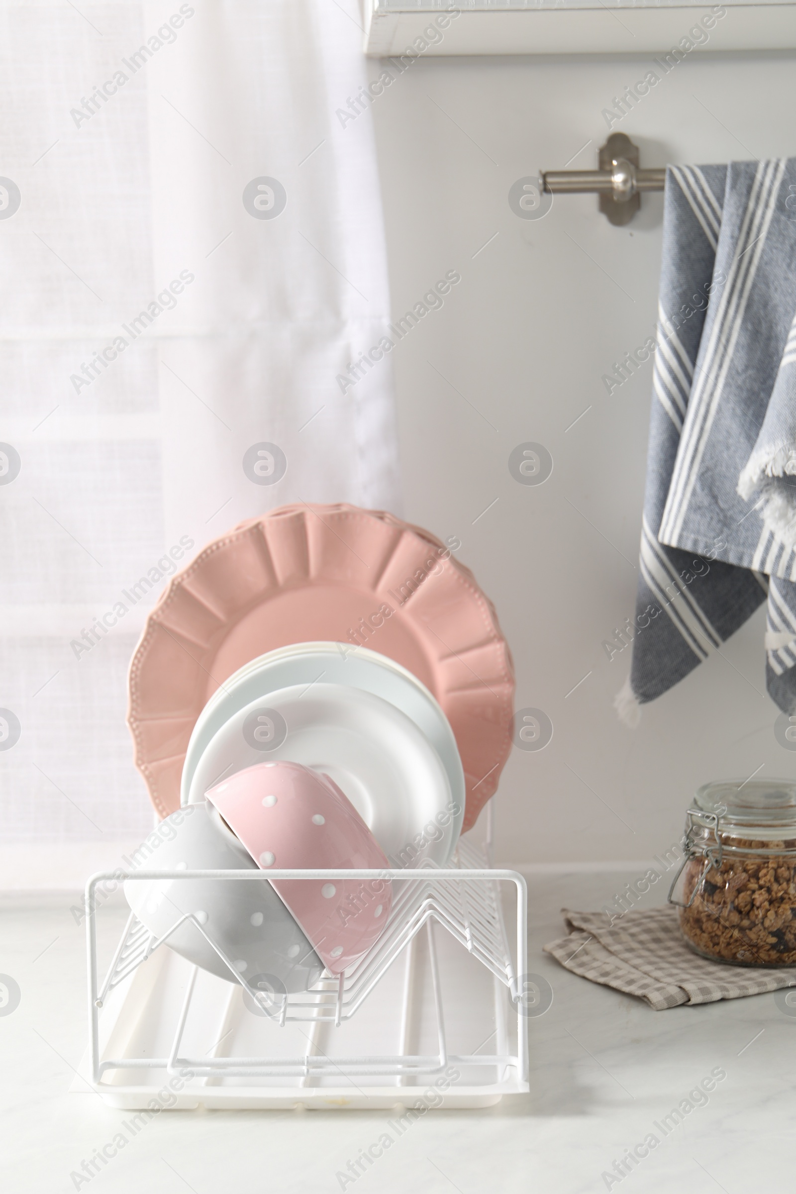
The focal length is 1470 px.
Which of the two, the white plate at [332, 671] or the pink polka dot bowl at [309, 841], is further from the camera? white plate
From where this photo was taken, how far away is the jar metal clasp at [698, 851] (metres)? 1.20
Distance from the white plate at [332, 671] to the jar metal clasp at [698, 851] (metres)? 0.34
